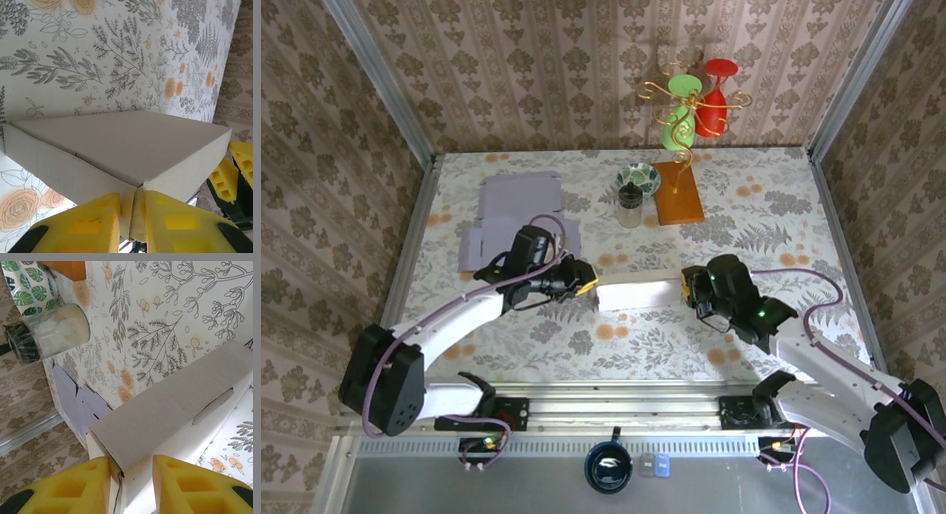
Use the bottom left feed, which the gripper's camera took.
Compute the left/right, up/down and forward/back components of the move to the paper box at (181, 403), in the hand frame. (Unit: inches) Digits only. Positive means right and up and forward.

1, 1, 1

